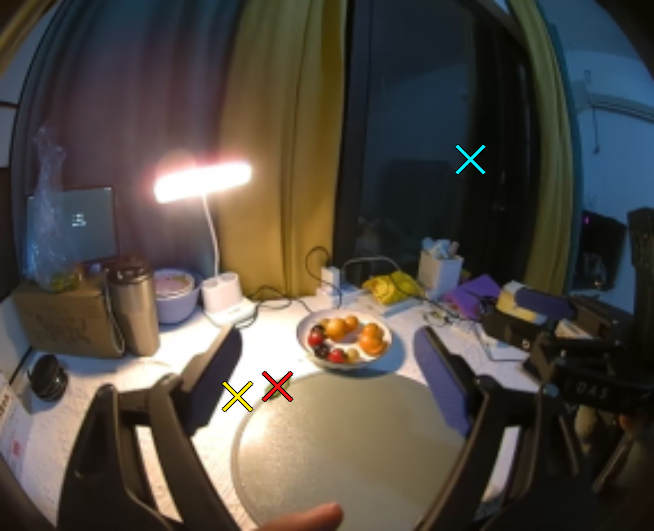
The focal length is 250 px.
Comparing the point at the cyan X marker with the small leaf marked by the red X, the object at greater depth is the point at the cyan X marker.
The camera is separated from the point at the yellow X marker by 31 centimeters.
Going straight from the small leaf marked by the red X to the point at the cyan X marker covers 108 centimeters.
